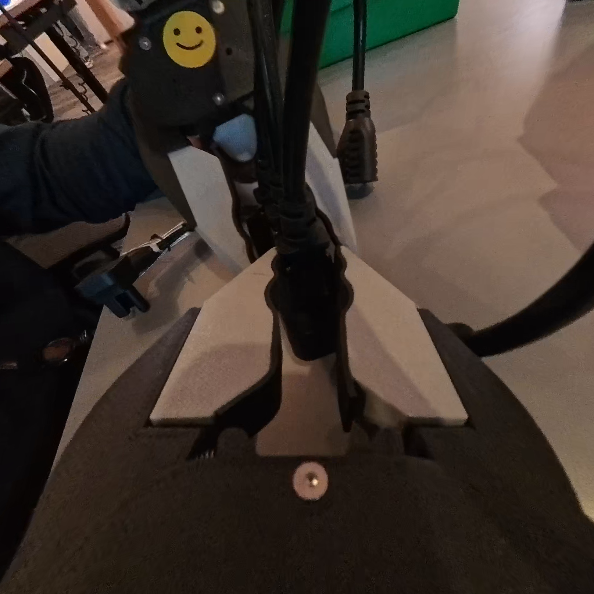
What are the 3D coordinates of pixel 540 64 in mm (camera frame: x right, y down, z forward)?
(214, -206, 238)

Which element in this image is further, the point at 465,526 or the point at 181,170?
the point at 181,170

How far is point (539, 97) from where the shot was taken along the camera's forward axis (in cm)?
22.0

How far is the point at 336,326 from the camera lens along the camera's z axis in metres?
0.146

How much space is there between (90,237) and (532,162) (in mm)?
535

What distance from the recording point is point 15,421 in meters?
0.276

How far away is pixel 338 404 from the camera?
161 mm

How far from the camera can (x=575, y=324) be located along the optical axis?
0.465 ft

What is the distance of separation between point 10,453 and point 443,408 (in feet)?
1.158

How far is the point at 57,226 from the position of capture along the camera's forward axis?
1.180 ft

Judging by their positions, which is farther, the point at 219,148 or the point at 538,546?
the point at 219,148

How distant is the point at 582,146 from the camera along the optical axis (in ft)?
0.613

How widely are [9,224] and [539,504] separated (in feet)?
1.563

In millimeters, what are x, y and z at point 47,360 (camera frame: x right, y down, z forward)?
(-246, 61, 309)

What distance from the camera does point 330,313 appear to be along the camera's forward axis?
5.53 inches

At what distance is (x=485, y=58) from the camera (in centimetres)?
26.6

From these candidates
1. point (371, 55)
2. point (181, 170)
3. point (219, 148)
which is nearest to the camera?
point (181, 170)

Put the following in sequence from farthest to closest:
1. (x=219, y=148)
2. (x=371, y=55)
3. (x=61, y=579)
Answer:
(x=371, y=55), (x=219, y=148), (x=61, y=579)

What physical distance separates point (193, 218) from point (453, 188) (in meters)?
0.179

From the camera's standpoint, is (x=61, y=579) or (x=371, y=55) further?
(x=371, y=55)

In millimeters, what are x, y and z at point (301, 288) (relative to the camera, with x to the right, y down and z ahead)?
(2, -5, 130)

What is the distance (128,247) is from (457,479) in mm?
318

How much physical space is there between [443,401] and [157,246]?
0.225m
